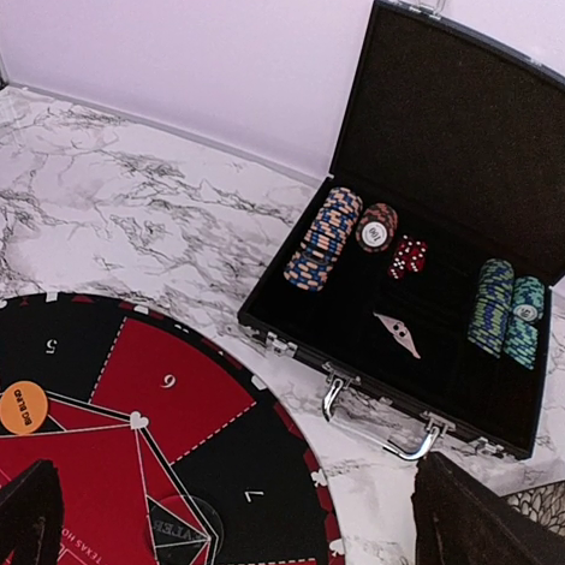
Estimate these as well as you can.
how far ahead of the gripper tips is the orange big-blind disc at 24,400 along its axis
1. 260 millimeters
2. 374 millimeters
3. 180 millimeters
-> 3
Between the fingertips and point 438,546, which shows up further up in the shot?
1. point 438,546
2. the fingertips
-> 2
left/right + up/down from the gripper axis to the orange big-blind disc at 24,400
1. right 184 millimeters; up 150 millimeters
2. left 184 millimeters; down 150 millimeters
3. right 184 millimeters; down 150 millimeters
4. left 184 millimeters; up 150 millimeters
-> 2
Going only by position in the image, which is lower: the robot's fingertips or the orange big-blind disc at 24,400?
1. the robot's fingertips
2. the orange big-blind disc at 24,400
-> 1
